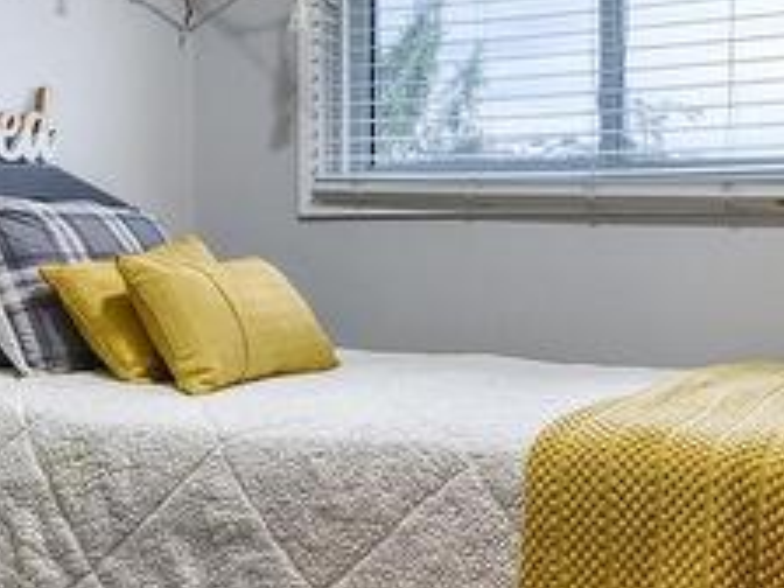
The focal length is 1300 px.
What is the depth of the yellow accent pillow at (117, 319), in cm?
245.1
